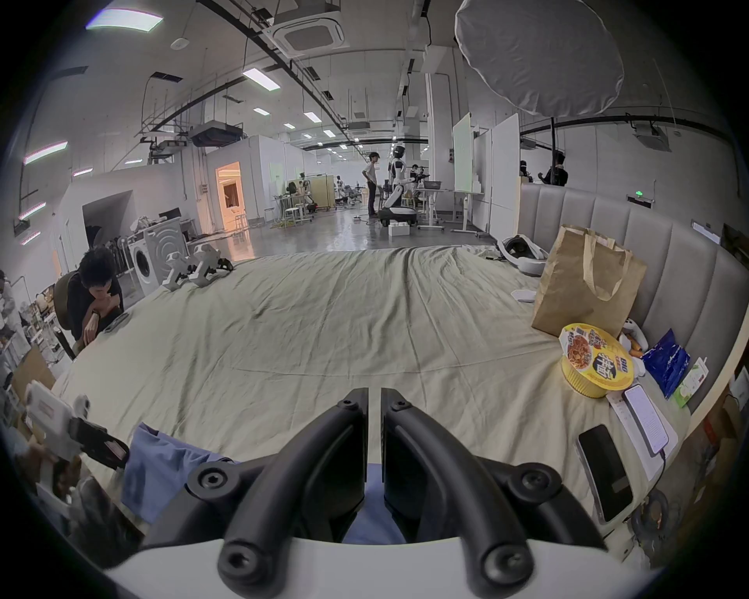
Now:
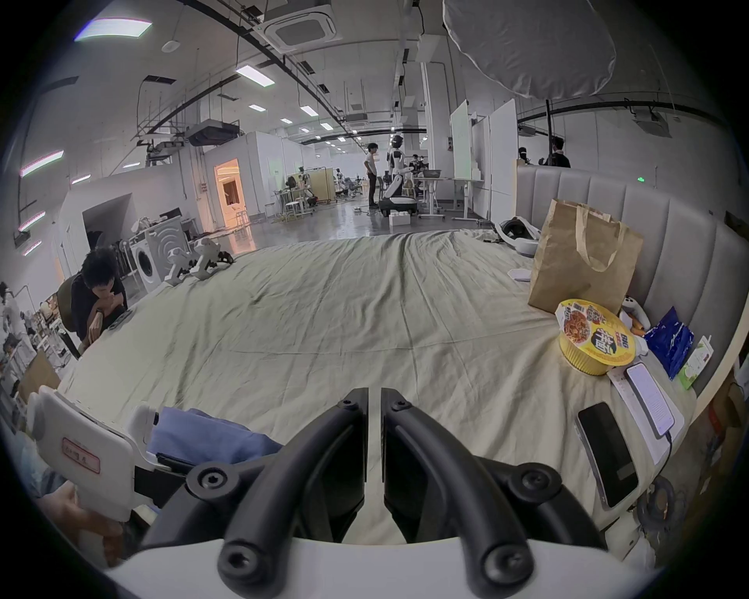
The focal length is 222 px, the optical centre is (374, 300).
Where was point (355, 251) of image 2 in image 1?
[358, 265]
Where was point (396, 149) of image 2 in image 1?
[397, 159]
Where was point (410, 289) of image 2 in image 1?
[416, 309]
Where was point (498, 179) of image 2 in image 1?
[498, 192]
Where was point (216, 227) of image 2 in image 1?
[215, 229]
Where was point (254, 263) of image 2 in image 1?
[255, 272]
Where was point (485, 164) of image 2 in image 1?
[486, 177]
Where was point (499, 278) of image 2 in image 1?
[503, 298]
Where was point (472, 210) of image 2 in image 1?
[471, 222]
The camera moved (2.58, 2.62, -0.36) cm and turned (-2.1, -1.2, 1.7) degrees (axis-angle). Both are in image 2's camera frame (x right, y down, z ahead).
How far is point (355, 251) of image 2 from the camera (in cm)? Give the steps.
Same point in image 1: (358, 265)
Lens distortion: small
Corrected for the turn = (358, 265) rotated by (2.1, 1.2, -1.7) degrees = (361, 257)
Disparity in x = 361 - 355 = 6 px, too small to triangulate
Depth ≈ 84.4 cm
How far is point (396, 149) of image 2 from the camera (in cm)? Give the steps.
Same point in image 1: (397, 159)
Lens distortion: too large to triangulate
Depth ≈ 343.2 cm
